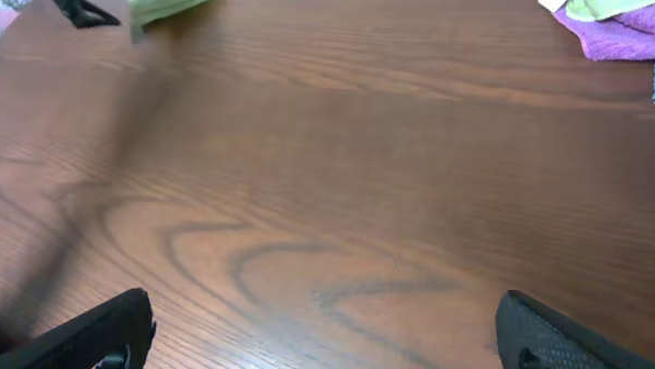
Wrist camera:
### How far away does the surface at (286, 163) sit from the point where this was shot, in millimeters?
Its depth is about 378 millimeters.

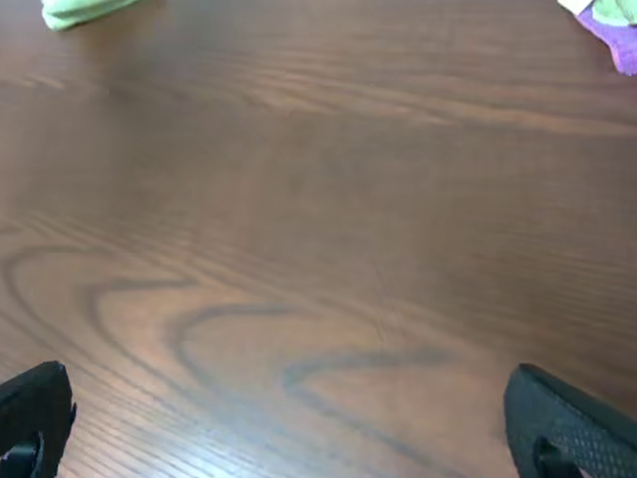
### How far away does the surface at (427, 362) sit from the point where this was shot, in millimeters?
Its depth is about 288 millimeters.

